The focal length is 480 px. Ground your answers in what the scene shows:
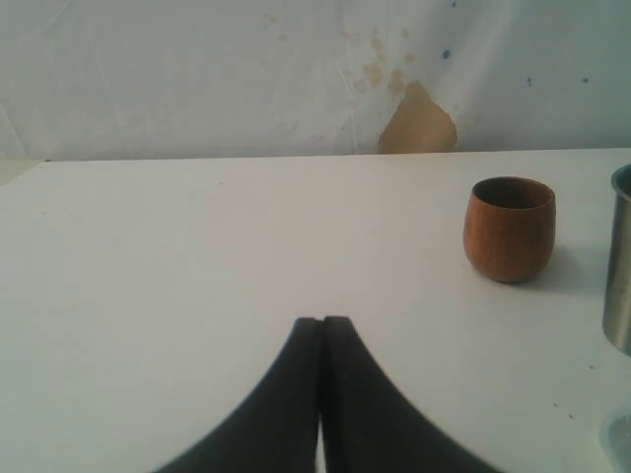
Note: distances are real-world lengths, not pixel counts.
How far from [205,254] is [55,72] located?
442mm

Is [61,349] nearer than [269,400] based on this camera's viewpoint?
No

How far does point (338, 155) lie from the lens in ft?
2.427

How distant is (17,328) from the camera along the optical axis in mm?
424

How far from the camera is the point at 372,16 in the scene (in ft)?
2.091

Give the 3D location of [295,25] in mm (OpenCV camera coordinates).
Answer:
(-25, -256, 657)

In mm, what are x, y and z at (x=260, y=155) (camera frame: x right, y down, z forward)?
(-83, -93, 756)

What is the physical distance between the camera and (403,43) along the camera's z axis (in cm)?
64.7

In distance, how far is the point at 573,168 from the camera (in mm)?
618

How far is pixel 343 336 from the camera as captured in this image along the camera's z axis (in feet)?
0.340

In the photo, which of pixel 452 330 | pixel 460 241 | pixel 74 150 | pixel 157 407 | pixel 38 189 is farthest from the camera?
pixel 74 150

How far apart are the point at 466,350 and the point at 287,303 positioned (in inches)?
5.97

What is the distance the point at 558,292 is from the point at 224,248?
1.040 feet

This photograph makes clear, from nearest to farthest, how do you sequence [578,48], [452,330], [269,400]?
[269,400]
[452,330]
[578,48]

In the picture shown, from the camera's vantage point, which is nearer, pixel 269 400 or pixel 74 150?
pixel 269 400

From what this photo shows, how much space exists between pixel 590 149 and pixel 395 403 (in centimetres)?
69.9

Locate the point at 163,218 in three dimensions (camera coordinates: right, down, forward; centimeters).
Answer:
(-18.2, 0.4, 58.7)

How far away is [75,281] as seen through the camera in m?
0.483

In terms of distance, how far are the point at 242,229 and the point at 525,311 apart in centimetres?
30.2

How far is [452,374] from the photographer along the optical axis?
1.109 ft

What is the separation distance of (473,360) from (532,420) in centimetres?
5.5

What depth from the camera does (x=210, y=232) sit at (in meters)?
0.547

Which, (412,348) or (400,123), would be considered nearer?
(412,348)
